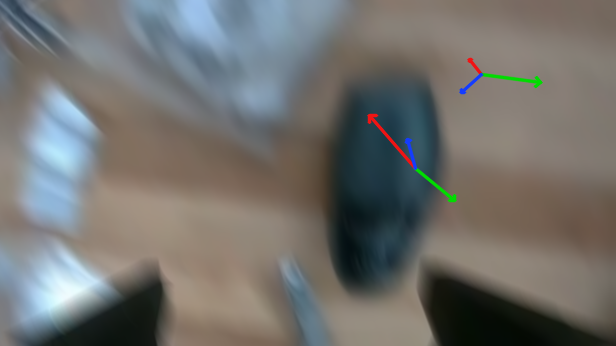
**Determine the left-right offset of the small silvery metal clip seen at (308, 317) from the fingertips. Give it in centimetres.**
1.5 to the right

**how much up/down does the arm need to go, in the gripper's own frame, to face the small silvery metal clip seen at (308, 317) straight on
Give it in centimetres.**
8.7 down

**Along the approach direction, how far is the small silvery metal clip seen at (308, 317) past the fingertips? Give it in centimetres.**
11.0

